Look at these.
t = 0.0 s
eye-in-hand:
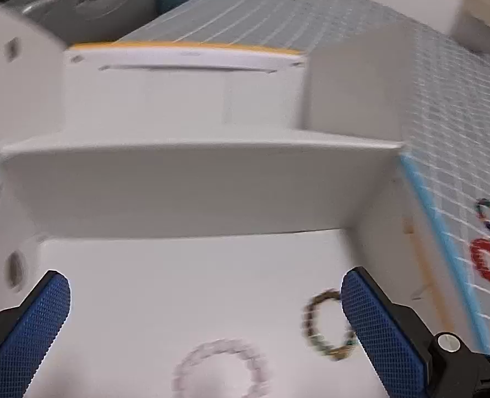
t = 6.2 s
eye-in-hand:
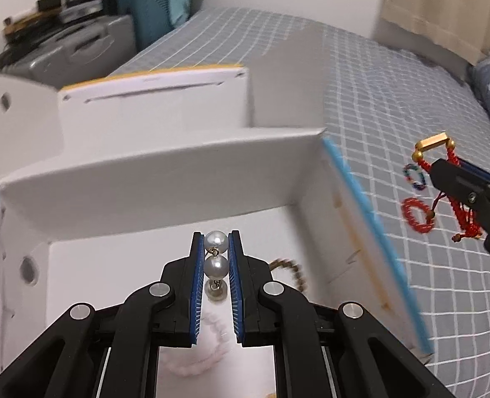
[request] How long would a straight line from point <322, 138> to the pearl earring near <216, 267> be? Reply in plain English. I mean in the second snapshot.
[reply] Roughly 0.184 m in a straight line.
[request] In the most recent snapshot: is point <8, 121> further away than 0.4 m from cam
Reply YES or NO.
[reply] NO
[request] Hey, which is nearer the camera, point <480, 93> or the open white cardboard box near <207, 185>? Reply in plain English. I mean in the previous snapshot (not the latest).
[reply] The open white cardboard box near <207, 185> is nearer.
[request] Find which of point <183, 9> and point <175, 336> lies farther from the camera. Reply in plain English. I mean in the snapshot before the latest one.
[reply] The farther one is point <183, 9>.
